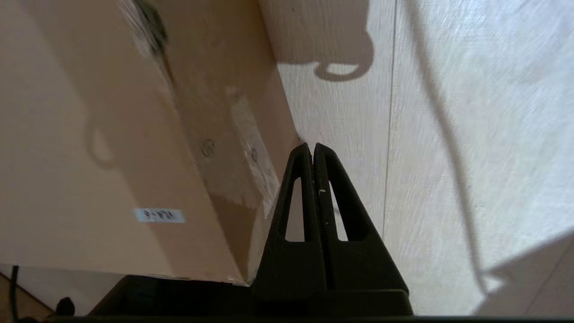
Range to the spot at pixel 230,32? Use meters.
0.210
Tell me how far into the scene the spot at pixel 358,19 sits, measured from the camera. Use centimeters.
26.4
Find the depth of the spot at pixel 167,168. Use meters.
0.165
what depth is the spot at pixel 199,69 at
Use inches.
6.6
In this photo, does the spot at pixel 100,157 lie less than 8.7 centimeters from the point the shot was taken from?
no
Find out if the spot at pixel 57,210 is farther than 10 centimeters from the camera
yes
